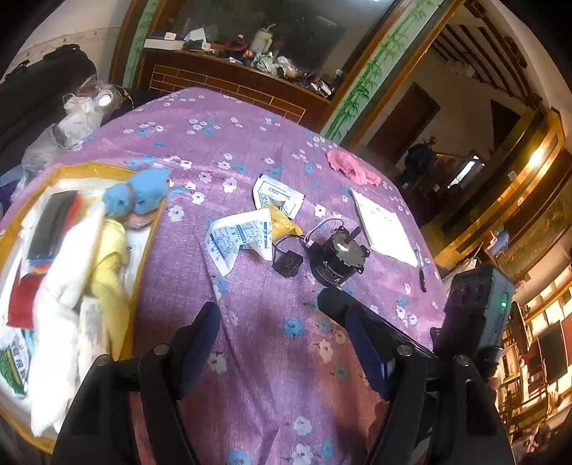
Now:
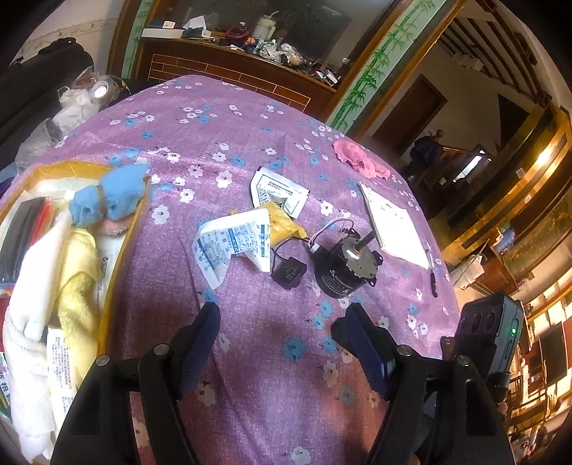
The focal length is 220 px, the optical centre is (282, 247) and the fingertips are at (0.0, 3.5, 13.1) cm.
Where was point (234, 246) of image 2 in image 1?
[242, 238]
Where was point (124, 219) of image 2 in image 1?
[148, 214]
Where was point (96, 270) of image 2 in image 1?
[125, 254]
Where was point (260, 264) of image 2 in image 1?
[264, 254]
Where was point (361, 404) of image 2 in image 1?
[355, 380]
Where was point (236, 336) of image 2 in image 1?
[244, 314]
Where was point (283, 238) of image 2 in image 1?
[282, 235]
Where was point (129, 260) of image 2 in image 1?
[150, 250]
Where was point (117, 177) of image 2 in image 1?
[143, 177]
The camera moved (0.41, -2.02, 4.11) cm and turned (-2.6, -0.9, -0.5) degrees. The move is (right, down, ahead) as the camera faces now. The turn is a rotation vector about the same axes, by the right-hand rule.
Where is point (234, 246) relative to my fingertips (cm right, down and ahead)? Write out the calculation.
In image 1: (242, 238)
Lens distortion: small
With the camera's turn undone = (242, 238) rotated by (2.6, 0.9, 0.5) degrees = (246, 228)
Shift in y = 228 - 246 = -18 px
Pixels from centre = 228 - 247 = -19 px
Depth = (focal length * move down - pixels from centre * move ahead) / shift = (220 * (-2.02) - (-19) * 4.11) / (-18) = (-444.4 - (-78.09)) / (-18) = -366.31 / (-18) = 20.4 cm
Right of the camera = (x - centre x) * depth / focal length = (234 - 282) * 20.4 / 220 = -4.5 cm
Down from the camera = (y - centre y) * depth / focal length = (246 - 247) * 20.4 / 220 = -0.1 cm
Offset = (right, down, depth) - fingertips = (-4.5, -0.1, 20.4) - (0.0, 3.5, 13.1) = (-4.5, -3.6, 7.3) cm
Would closing now pinch that exact spot? no
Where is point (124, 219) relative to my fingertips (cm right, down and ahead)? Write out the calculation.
In image 1: (148, 214)
Lens distortion: too large to triangulate
Depth: about 16.1 cm
Right of the camera: about -14.3 cm
Down from the camera: about -2.5 cm
Offset = (right, down, depth) - fingertips = (-14.3, -2.5, 16.1) - (0.0, 3.5, 13.1) = (-14.3, -6.0, 3.0) cm
Would closing now pinch that exact spot? no
